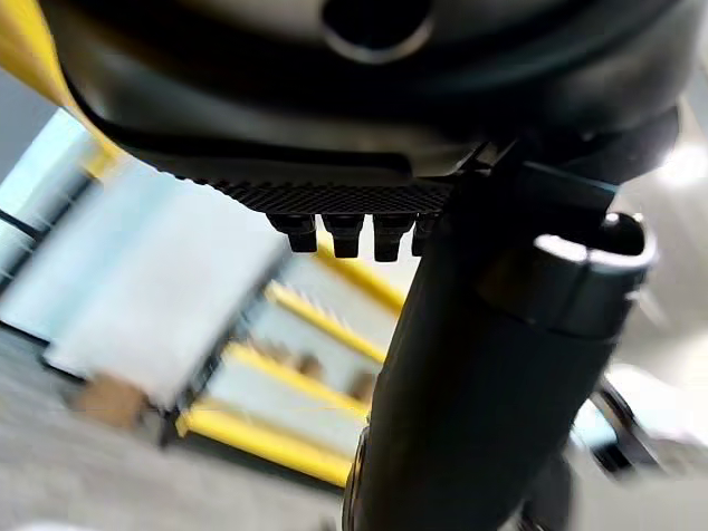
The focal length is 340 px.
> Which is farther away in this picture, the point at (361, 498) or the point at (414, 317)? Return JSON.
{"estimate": "point at (361, 498)"}
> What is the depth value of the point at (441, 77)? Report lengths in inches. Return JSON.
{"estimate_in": 1.7}
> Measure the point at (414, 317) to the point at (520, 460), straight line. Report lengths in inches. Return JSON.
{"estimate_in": 1.4}
